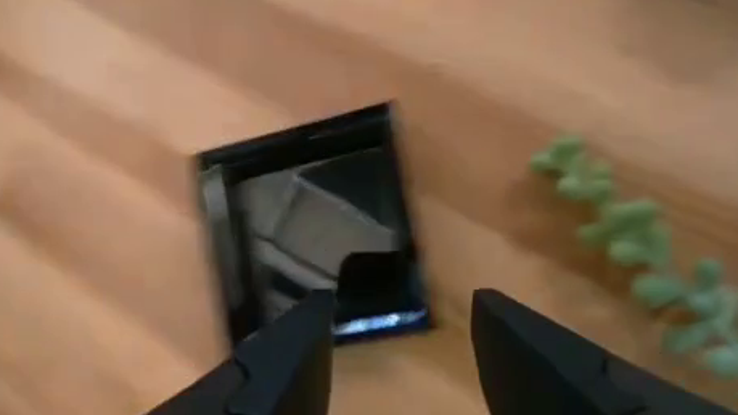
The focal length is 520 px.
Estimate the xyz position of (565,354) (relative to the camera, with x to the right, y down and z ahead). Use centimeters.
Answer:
(2.8, 2.1, 7.4)

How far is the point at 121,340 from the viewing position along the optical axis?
17.8 cm

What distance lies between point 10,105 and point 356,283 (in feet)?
0.493

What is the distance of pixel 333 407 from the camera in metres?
0.159

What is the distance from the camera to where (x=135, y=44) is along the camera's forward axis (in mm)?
180

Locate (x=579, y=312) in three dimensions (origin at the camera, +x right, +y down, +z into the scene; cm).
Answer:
(5.8, 2.9, 14.4)

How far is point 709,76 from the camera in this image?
0.139m

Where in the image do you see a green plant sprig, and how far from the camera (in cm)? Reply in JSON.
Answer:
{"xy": [672, 277], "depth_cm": 13.8}

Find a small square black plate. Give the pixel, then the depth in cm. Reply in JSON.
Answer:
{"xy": [311, 227], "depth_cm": 15.5}

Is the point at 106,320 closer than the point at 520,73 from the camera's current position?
No

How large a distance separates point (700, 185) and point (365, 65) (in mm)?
99

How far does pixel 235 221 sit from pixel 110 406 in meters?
0.084

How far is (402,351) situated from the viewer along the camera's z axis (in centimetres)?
15.5

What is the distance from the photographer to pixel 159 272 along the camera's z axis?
175 mm

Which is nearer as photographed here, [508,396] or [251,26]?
[508,396]

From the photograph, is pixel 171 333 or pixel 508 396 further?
pixel 171 333

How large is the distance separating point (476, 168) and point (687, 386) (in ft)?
0.264

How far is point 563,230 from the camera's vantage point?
14.5cm

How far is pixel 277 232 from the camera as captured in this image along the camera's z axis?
0.158 metres
